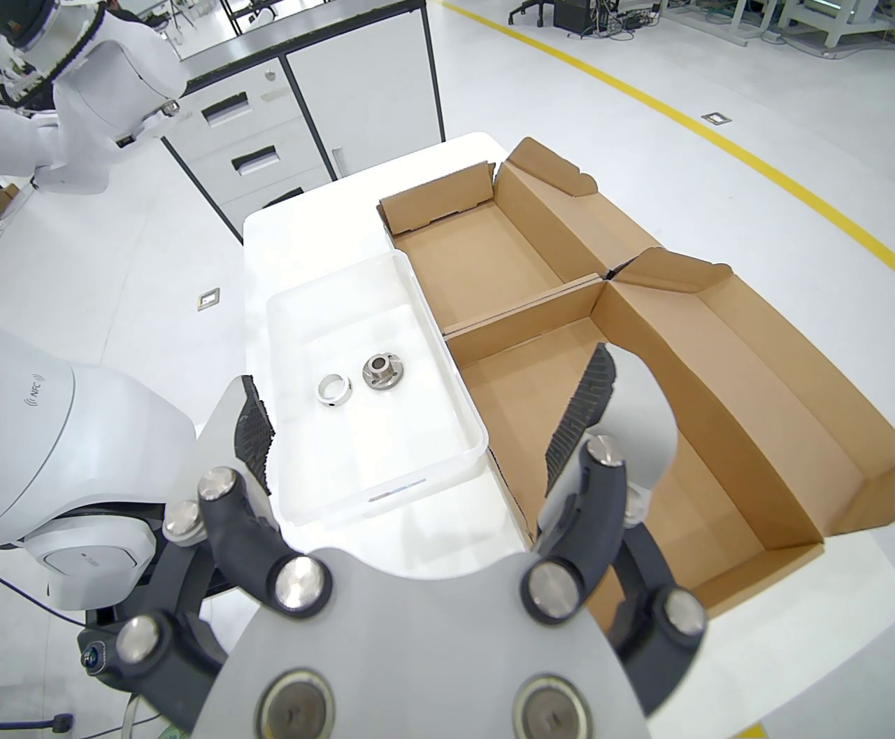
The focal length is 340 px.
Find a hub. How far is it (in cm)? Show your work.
Position in the image: (384, 370)
Endpoints: (362, 371), (403, 371)
Size in the image = 403 − 362 = 41 px
True size ≈ 5.6 cm
Distance from the camera = focal length × true size ÷ size in the image = 340 × 5.6 ÷ 41 = 46.4 cm
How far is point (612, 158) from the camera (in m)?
1.74
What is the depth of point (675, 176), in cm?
157.6
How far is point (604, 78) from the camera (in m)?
2.24
